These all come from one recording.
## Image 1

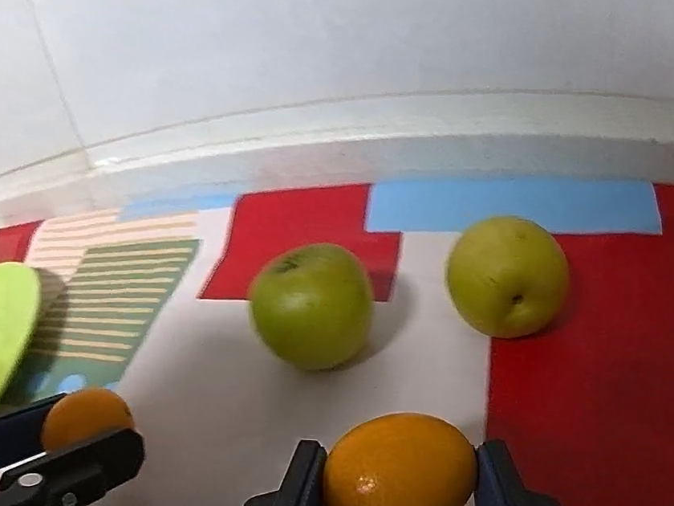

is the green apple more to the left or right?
right
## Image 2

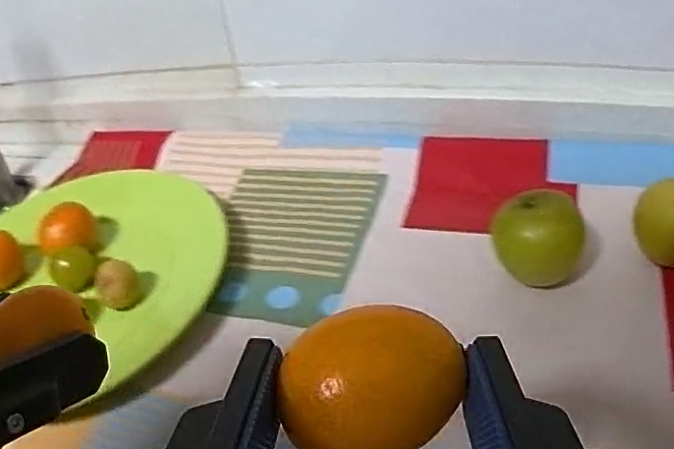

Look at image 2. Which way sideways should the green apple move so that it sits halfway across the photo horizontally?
left
